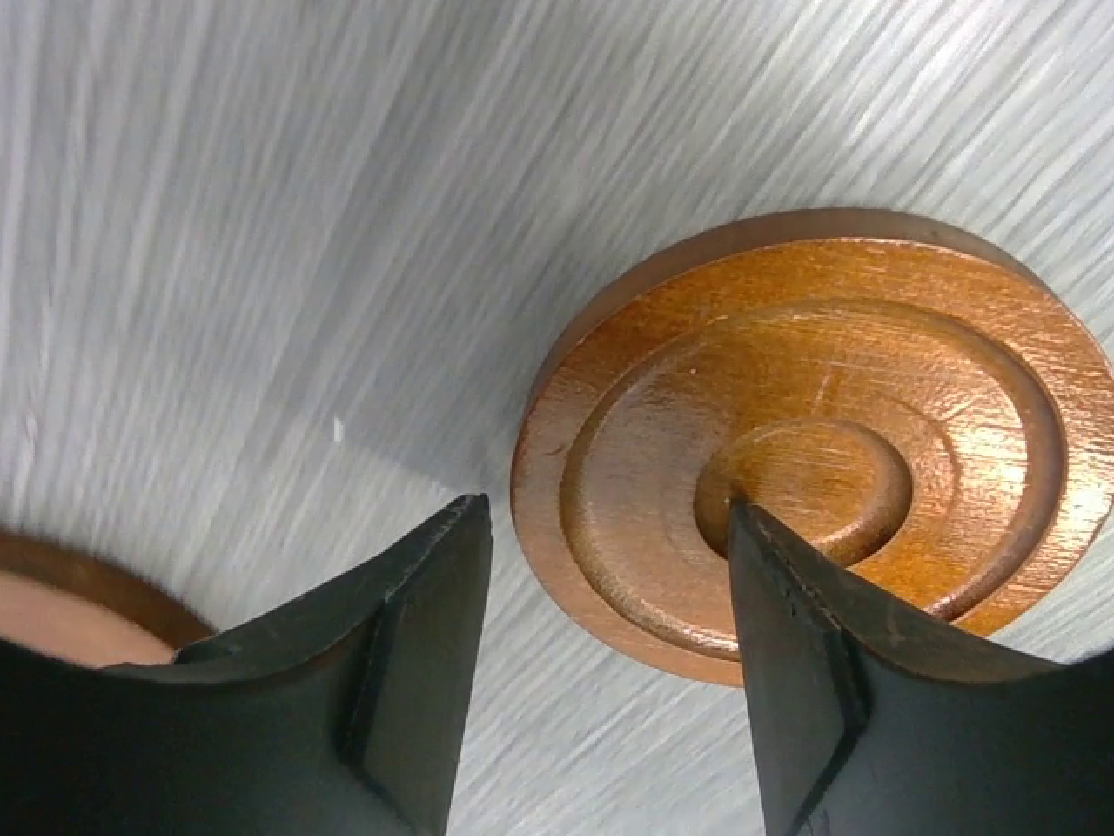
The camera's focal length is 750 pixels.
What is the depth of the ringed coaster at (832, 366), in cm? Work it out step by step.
Physical span ≈ 10.5 cm
Edges: (512, 497), (1113, 378)
Apparent span = √((1113 - 512)² + (497 - 378)²) = 613 px
Depth = focal length × physical span / apparent span = 750 × 10.5 / 613 = 12.8 cm
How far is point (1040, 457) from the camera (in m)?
0.132
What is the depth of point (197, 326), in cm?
13.3
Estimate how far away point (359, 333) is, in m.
0.133
